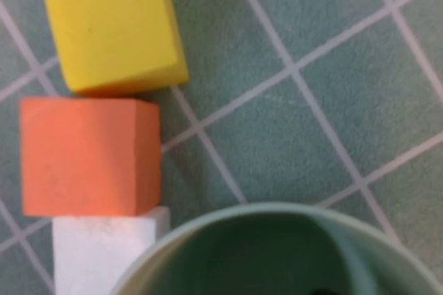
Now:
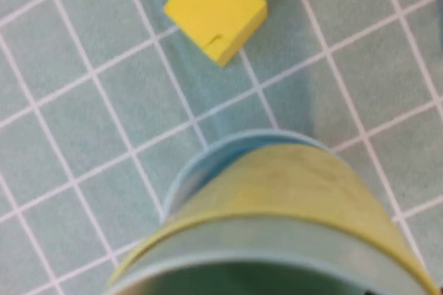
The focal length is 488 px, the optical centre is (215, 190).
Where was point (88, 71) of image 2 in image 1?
out of view
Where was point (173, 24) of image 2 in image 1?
out of view
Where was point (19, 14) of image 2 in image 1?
out of view
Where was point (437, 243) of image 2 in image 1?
out of view
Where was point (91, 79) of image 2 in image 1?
out of view
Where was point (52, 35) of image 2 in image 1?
out of view
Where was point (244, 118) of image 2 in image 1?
out of view
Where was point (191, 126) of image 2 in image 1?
out of view
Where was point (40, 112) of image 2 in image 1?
out of view
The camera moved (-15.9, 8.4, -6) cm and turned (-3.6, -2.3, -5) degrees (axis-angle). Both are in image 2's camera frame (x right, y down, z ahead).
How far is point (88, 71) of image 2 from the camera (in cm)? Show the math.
Same point in image 1: out of view, so can't triangulate
Estimated depth: about 29.4 cm
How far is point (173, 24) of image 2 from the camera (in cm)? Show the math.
Same point in image 1: out of view, so can't triangulate
Estimated depth: about 28.4 cm
